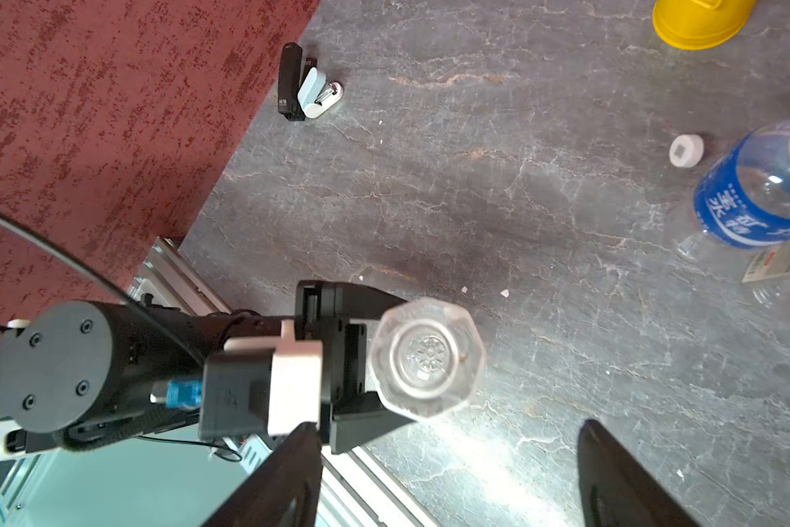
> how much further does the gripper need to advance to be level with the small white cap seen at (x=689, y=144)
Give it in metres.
0.31 m or so.
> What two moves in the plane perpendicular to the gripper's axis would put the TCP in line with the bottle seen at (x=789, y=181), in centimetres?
It's 19 cm to the right and 3 cm up in the gripper's frame.
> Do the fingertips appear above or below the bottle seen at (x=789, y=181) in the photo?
In the photo, the fingertips are below the bottle seen at (x=789, y=181).
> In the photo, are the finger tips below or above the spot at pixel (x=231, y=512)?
The finger tips appear above the spot at pixel (x=231, y=512) in the photo.
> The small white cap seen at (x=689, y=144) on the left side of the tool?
no
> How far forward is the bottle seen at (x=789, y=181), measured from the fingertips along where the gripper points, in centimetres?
Roughly 12 cm.
